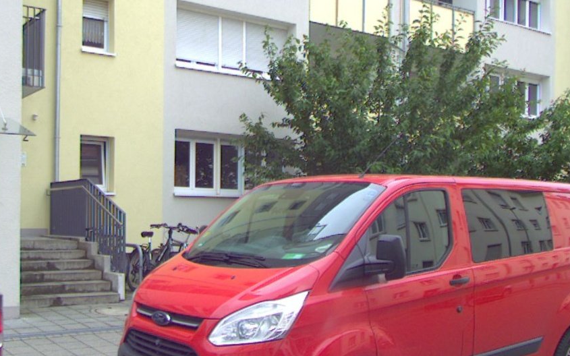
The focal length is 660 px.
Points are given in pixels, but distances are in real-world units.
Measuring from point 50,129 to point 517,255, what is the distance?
926 centimetres

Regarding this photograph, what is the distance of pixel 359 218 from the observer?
477 centimetres

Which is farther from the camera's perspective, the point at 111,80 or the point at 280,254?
the point at 111,80

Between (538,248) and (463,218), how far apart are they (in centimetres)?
112

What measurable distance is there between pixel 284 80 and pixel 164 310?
31.4 feet

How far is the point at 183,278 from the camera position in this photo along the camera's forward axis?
459 centimetres

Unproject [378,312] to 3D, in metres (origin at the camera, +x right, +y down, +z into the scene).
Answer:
(0.62, 0.89, 4.69)

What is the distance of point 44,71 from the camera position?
1252cm

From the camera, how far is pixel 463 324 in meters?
5.36

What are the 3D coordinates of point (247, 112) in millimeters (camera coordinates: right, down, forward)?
(-917, -1488, 15925)

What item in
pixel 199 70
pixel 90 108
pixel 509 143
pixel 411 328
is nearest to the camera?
pixel 411 328

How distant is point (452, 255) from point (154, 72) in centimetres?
1015

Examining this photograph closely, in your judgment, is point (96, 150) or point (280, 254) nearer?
point (280, 254)

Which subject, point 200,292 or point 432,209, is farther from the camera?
point 432,209

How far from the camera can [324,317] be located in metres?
4.37

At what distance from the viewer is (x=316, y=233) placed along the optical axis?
4886 mm

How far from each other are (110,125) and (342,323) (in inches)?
398

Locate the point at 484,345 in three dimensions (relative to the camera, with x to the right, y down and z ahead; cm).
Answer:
(154, 128, 561)

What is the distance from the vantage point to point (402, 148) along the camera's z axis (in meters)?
12.9

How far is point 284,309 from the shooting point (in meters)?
4.23

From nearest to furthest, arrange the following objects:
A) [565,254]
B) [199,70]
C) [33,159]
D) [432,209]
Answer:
[432,209], [565,254], [33,159], [199,70]

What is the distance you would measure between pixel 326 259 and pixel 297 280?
257mm

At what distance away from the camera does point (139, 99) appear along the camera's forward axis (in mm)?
14009
